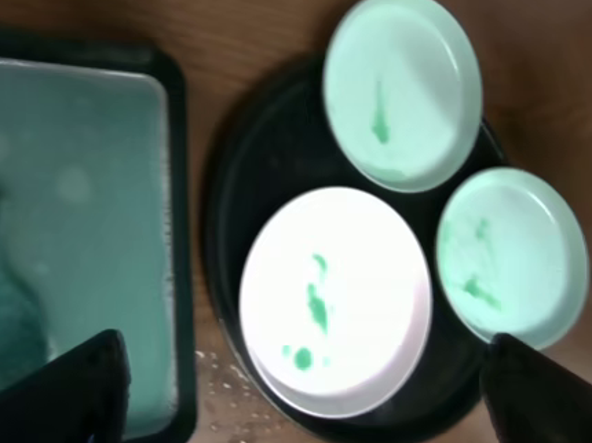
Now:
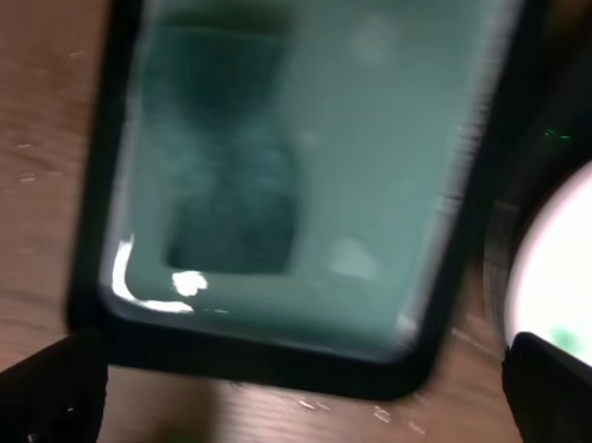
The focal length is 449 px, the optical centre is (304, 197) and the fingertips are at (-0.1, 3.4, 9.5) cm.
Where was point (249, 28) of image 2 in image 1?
out of view
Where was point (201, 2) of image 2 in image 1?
out of view
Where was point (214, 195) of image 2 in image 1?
out of view
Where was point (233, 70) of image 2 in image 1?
out of view
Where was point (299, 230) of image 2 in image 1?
[46, 341]
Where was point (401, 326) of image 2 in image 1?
[170, 394]
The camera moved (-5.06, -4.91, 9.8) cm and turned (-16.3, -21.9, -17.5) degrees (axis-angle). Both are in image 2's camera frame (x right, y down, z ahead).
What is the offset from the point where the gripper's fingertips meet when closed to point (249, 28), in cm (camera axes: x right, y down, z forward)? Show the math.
Same point in image 1: out of view, so can't triangulate
Estimated depth: about 21.4 cm
Right of the camera = (x - centre x) * depth / focal length = (249 - 304) * 21.4 / 449 = -2.6 cm
Down from the camera = (y - centre y) * depth / focal length = (28 - 197) * 21.4 / 449 = -8.1 cm
From the fingertips = (right, down, depth) - fingertips = (-2.6, -8.1, 21.4) - (-0.1, 3.4, 9.5) = (-2.5, -11.5, 11.9) cm
Would closing now pinch that exact spot? no
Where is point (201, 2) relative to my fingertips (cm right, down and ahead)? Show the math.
Same point in image 1: out of view, so can't triangulate
Estimated depth: about 20.9 cm
Right of the camera = (x - centre x) * depth / focal length = (201 - 304) * 20.9 / 449 = -4.8 cm
Down from the camera = (y - centre y) * depth / focal length = (2 - 197) * 20.9 / 449 = -9.1 cm
From the fingertips = (right, down, depth) - fingertips = (-4.8, -9.1, 20.9) - (-0.1, 3.4, 9.5) = (-4.7, -12.5, 11.4) cm
Would closing now pinch that exact spot? no
